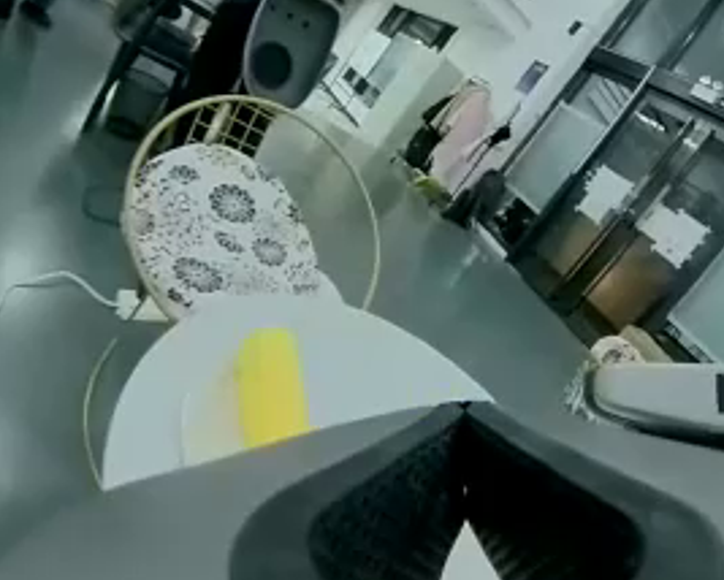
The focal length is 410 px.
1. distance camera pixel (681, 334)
9.5 feet
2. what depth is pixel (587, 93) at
12.8 feet
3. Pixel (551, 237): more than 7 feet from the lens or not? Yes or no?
Yes
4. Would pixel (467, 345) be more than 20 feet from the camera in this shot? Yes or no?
No
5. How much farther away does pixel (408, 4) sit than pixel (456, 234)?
4.2 feet
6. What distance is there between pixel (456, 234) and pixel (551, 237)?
3.4 feet
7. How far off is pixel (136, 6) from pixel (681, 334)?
14.1 feet
